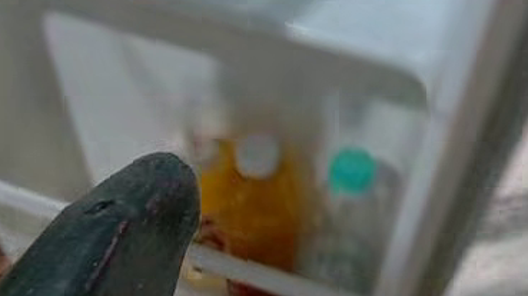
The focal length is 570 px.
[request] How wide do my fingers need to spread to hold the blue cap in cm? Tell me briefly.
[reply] Around 3.0 cm, I'd say.
